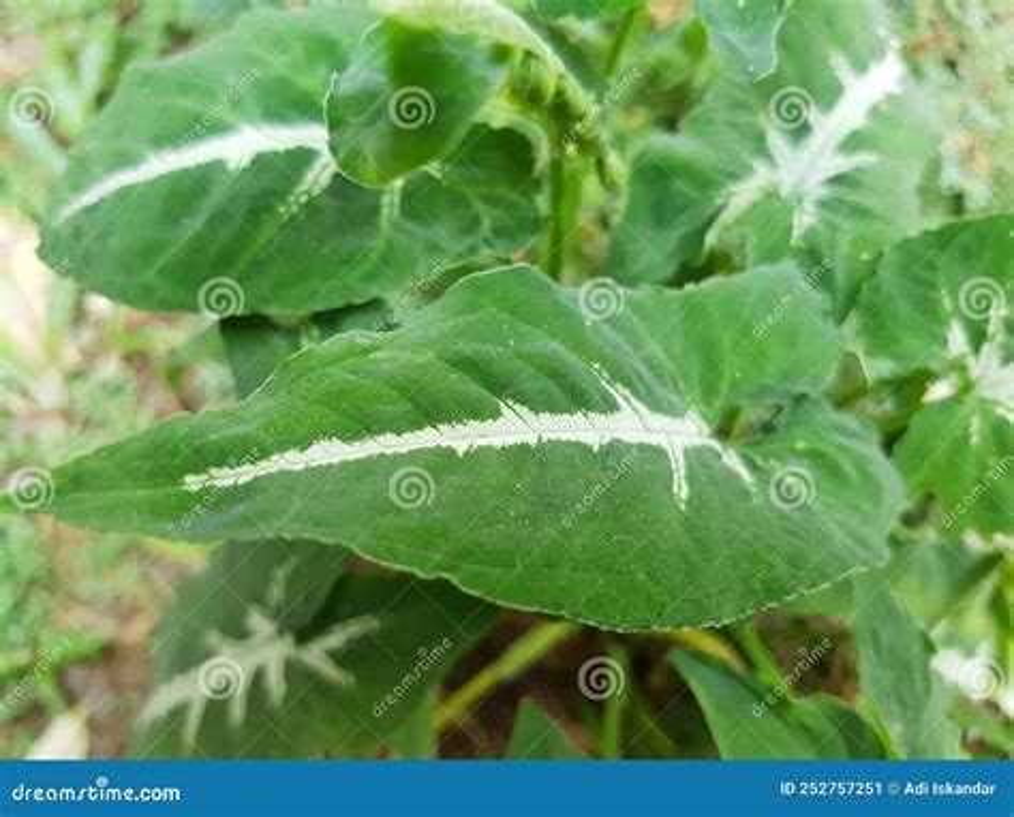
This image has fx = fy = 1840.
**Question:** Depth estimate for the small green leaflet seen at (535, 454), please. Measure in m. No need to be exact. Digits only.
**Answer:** 0.25

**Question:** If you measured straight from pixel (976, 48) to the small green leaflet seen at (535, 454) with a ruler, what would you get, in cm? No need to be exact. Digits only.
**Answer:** 16

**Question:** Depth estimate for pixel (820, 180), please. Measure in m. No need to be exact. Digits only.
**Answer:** 0.33

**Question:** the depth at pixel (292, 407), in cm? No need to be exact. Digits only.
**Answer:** 23

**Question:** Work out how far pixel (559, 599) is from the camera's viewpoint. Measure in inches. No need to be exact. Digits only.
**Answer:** 9

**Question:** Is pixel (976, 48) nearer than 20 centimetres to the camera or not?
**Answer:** No

